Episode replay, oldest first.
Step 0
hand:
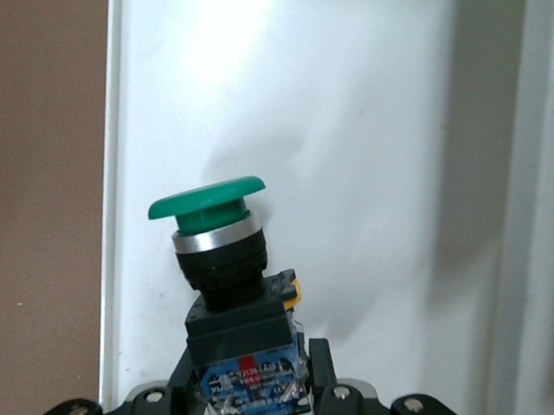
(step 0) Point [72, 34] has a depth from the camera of 9.6 inches.
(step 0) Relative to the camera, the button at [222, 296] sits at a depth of 4.9 inches.
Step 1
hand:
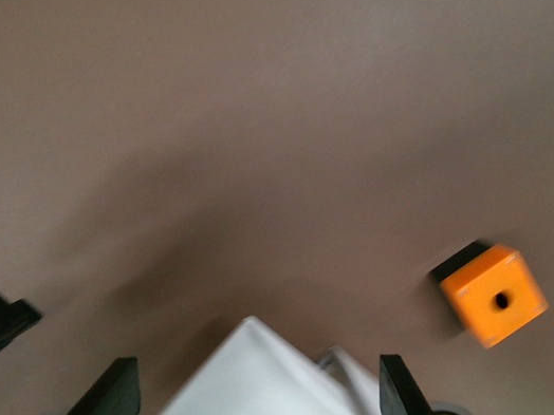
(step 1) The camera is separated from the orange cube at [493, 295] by 16.1 inches.
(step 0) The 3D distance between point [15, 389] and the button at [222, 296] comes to 9.0 inches.
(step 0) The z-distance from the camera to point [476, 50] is 7.6 inches.
